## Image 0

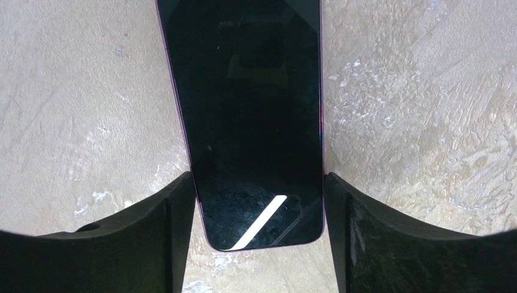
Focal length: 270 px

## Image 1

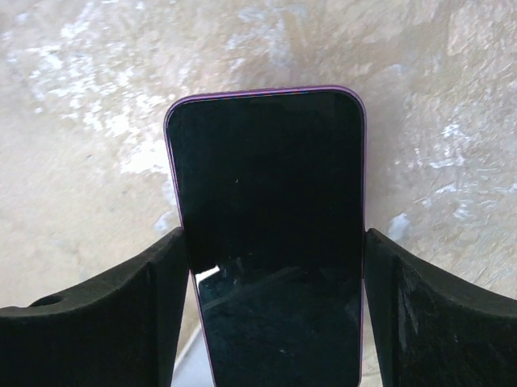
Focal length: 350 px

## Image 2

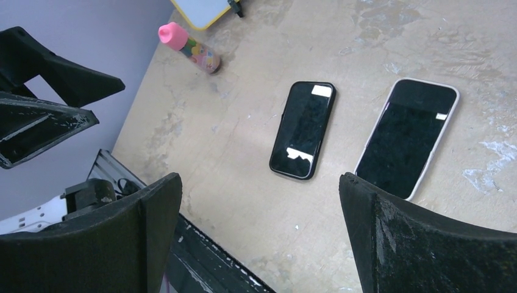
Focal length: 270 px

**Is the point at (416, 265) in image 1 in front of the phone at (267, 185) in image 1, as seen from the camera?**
Yes.

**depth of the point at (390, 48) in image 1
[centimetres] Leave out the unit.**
13.7

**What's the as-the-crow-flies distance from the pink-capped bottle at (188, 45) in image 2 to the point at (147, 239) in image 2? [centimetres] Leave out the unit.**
45.4

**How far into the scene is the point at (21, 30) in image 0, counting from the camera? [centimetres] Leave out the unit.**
12.1

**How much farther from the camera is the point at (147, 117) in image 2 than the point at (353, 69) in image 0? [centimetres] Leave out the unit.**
53.0

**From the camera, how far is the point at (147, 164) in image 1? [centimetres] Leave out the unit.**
17.9

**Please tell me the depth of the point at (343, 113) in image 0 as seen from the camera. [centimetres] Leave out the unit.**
14.0

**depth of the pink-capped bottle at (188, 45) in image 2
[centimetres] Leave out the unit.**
48.6

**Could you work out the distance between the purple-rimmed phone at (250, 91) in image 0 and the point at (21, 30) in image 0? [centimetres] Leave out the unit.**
10.9

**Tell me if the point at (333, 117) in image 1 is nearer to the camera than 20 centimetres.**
Yes.

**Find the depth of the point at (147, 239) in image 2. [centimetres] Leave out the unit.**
10.4

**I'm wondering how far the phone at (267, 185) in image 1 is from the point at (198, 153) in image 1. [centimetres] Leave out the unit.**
2.7

